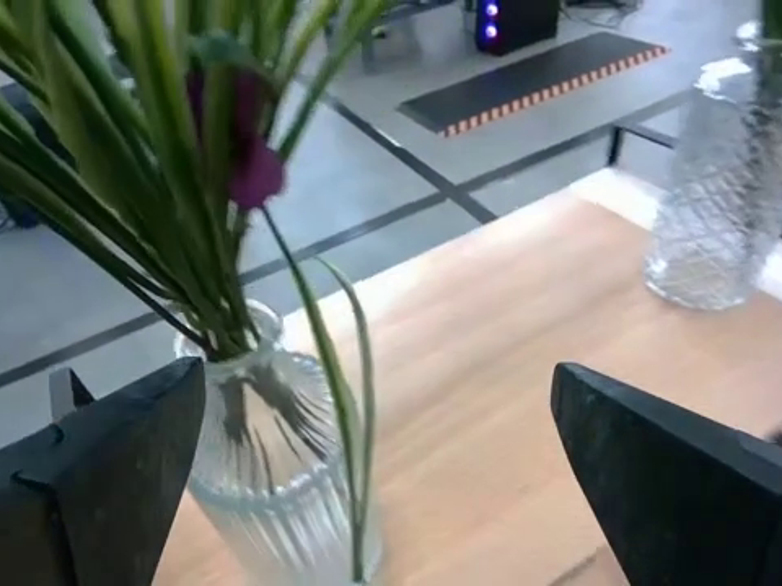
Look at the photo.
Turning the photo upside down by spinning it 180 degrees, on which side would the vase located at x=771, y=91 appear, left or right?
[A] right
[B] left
[B] left
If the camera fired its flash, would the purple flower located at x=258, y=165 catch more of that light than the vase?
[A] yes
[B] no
[A] yes
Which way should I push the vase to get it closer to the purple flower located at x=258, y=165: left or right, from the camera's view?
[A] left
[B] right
[A] left
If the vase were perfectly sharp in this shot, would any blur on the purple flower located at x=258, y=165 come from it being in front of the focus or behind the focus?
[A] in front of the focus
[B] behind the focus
[A] in front of the focus
